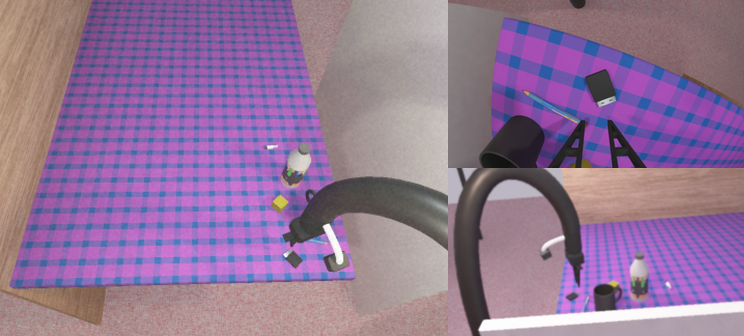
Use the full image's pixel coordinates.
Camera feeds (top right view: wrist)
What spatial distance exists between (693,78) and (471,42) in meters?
1.420

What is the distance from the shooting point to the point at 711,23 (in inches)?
36.19

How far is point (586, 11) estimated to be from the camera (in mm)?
901

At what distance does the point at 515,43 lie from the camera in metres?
0.179

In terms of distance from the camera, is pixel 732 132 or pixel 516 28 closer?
pixel 516 28

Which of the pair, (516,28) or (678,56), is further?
(678,56)

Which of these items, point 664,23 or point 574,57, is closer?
point 574,57

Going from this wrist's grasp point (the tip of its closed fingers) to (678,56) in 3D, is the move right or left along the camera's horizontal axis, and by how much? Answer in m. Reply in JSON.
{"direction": "right", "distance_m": 0.613}

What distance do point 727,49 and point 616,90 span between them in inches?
56.29

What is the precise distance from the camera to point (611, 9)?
0.900m

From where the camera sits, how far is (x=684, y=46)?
3.206 ft

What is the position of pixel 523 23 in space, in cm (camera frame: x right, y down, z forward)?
(-9.4, -7.9, 17.2)

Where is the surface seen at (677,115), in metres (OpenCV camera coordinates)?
(0.132, 0.051, 0.219)

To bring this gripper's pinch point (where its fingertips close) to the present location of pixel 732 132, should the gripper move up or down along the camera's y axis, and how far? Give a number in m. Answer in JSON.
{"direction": "down", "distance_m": 0.072}

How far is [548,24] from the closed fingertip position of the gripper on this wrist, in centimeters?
92.7

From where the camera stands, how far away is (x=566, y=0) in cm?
87.3

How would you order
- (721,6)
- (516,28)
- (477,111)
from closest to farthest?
(516,28) → (477,111) → (721,6)

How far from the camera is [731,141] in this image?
0.253m

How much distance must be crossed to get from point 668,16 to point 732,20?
743mm

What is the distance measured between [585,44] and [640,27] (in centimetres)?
87.9

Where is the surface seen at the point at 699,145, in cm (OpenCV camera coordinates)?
(21.2, 12.6, 24.5)

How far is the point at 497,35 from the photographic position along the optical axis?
0.614 meters

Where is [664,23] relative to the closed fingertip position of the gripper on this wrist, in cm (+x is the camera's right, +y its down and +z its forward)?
(47.9, -45.7, 77.1)

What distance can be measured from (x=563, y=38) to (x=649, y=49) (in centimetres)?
91.7

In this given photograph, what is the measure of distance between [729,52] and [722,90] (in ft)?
1.191

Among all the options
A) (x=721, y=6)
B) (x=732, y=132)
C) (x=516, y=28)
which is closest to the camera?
(x=516, y=28)

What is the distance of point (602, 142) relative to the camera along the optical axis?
8.98 inches
